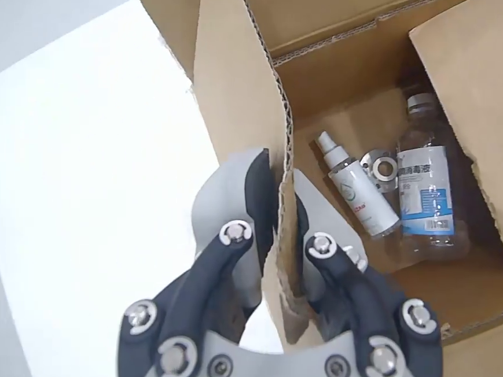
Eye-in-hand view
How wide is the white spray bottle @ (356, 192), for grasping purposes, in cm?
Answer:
3.7 centimeters
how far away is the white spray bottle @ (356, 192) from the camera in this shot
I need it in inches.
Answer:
12.2 inches
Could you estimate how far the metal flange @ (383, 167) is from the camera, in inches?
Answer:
13.5 inches
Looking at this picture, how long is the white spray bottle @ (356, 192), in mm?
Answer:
137 millimeters
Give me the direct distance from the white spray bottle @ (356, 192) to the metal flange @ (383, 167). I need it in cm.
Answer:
6.0 centimeters
